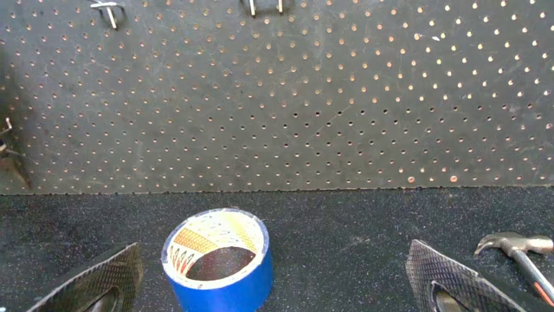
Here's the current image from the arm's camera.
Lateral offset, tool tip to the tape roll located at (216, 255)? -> left: 2.5 in
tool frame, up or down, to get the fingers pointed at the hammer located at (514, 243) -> down
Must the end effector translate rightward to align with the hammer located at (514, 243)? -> yes
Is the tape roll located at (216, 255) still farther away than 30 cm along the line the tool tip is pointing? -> no
